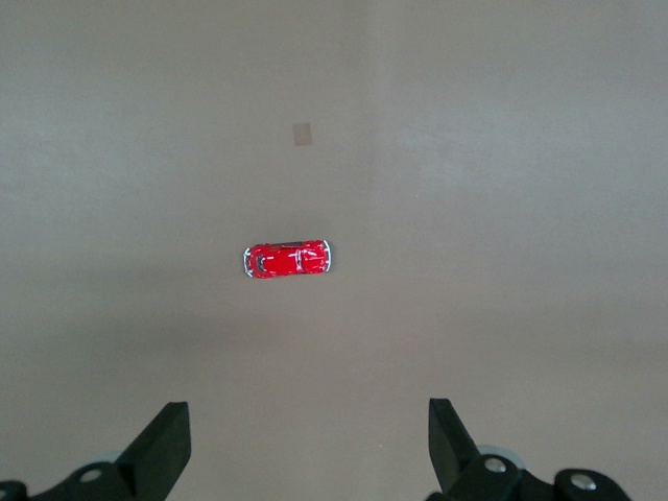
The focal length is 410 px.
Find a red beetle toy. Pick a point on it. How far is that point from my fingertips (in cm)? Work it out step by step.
Where the fingertips would meet: pixel (311, 408), depth ≈ 16.4 cm
Red beetle toy: pixel (288, 259), depth ≈ 53.8 cm
Ahead = object depth - fingertip depth = 53.8 - 16.4 = 37.4 cm
Right of the fingertips ≈ -5.4 cm
Down from the fingertips ≈ -5.7 cm
Total distance = √(ahead² + right² + down²) = √(37.4² + (-5.4)² + (-5.7)²) = 38.2 cm
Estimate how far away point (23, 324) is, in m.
0.56
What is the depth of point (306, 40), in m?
0.53
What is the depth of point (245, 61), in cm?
52.9
